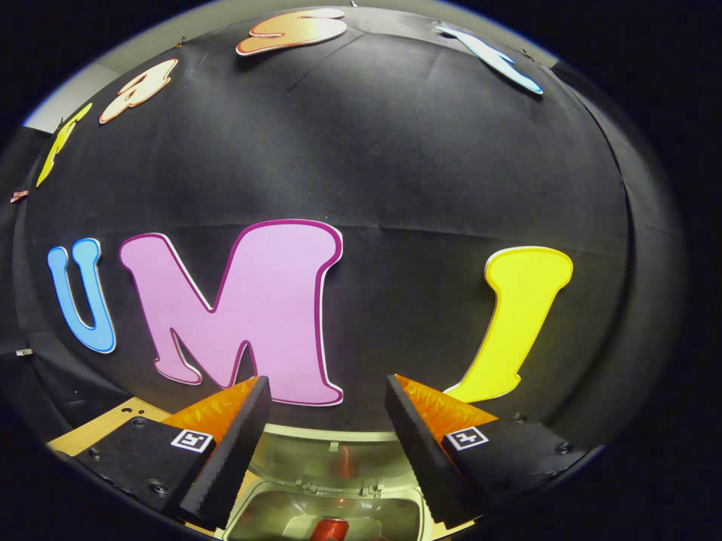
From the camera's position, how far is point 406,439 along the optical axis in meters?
0.089

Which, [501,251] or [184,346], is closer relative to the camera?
[501,251]

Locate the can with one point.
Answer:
(329, 528)

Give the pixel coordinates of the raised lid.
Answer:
(326, 458)

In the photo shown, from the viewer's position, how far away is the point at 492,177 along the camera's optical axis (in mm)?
237

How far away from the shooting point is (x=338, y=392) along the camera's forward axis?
11.90 inches

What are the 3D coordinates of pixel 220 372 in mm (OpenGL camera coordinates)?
(-209, -178, -293)

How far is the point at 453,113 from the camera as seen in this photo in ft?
0.718

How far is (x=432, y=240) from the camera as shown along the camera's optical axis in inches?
9.96

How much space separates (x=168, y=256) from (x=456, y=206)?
362 millimetres

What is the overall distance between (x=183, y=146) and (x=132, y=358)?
47.4 centimetres

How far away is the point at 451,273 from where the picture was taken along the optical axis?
0.261 meters

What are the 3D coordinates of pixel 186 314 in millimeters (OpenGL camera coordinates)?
(-236, -68, -264)

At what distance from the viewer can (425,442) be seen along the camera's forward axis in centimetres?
7.0

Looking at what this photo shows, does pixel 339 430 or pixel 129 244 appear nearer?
pixel 129 244

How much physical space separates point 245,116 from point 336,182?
161 mm

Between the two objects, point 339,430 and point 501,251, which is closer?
point 501,251

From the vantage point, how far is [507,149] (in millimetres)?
227

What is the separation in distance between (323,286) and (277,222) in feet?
0.312
